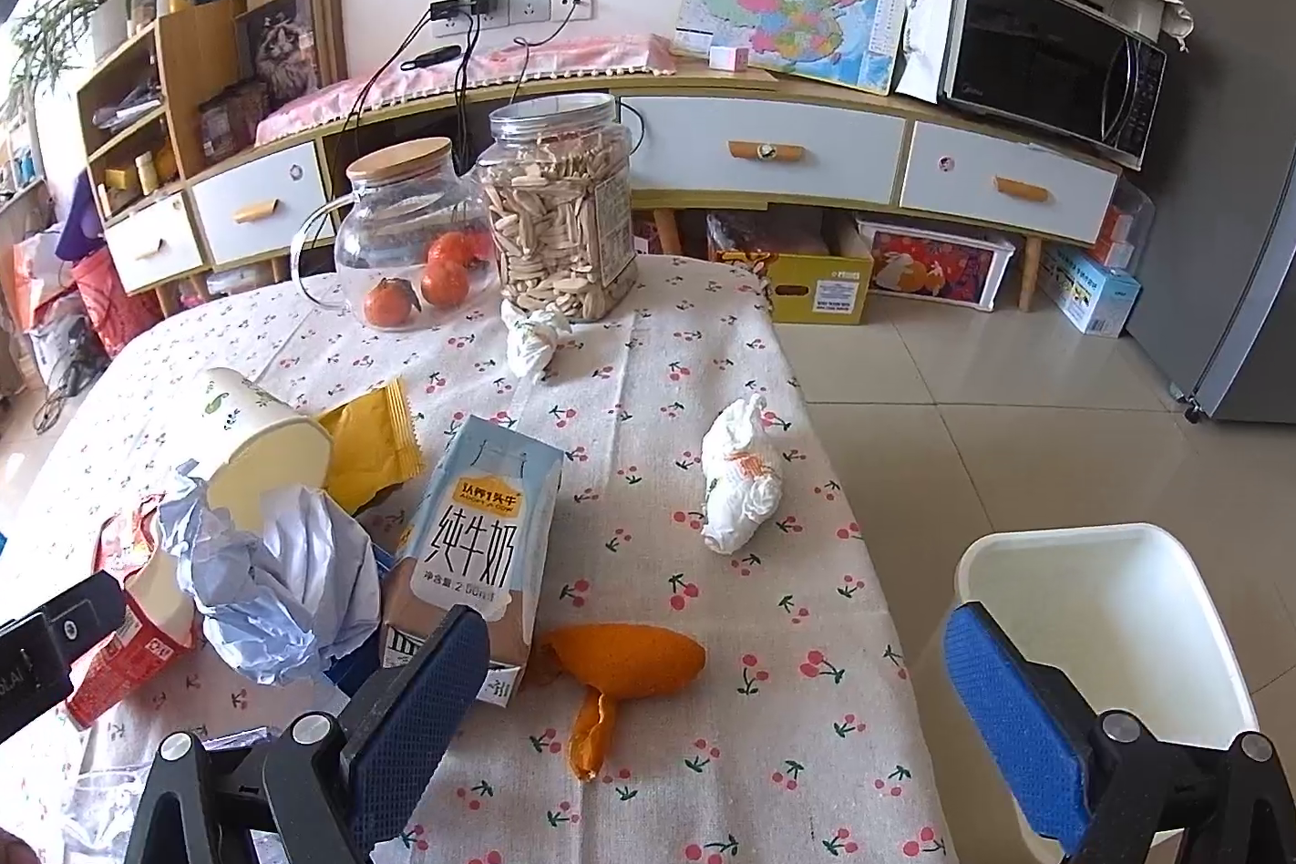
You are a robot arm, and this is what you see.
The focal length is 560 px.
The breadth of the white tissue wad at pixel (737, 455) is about 35 mm.
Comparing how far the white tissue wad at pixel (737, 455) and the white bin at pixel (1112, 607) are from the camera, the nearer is the white tissue wad.
